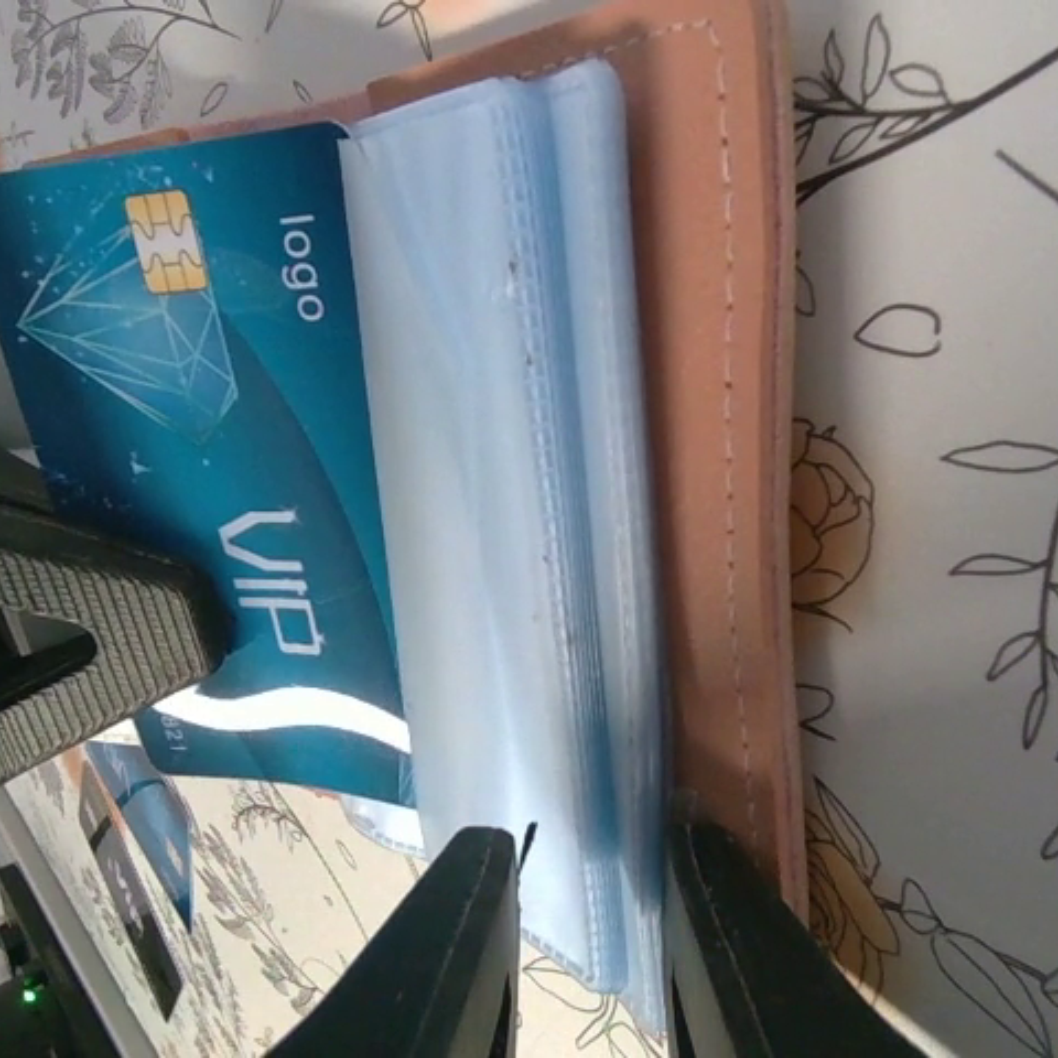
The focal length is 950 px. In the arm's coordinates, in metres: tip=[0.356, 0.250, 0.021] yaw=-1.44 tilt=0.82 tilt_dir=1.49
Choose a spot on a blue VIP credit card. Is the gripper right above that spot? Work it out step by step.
Blue VIP credit card: at (162, 258)
Where the gripper would land: (603, 873)
Error right in the image ~ -0.054 m
Error up in the image ~ 0.061 m
Image right, in the arm's axes = (cos(yaw), sin(yaw)) = (cos(-1.44), sin(-1.44)) = (0.130, -0.991)
Image up, in the arm's axes = (-sin(yaw), cos(yaw)) = (0.991, 0.130)
Move = error right * image right + error up * image up = -0.054 * (0.130, -0.991) + 0.061 * (0.991, 0.130) = (0.053, 0.061) m
Goal = tip + move = (0.356, 0.250) + (0.053, 0.061) = (0.409, 0.311) m
Distance to move = sqrt(0.053**2 + 0.061**2) = 0.081 m
Lined up (within 0.02 m)? 0.081 >= 0.02, so no
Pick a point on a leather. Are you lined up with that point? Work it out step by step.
Leather: at (693, 54)
Where the gripper would land: (603, 873)
Error right in the image ~ 0.008 m
Error up in the image ~ 0.074 m
Image right, in the arm's axes = (cos(yaw), sin(yaw)) = (cos(-1.44), sin(-1.44)) = (0.130, -0.991)
Image up, in the arm's axes = (-sin(yaw), cos(yaw)) = (0.991, 0.130)
Move = error right * image right + error up * image up = 0.008 * (0.130, -0.991) + 0.074 * (0.991, 0.130) = (0.074, 0.002) m
Goal = tip + move = (0.356, 0.250) + (0.074, 0.002) = (0.430, 0.252) m
Distance to move = sqrt(0.074**2 + 0.002**2) = 0.074 m
Lined up (within 0.02 m)? 0.074 >= 0.02, so no
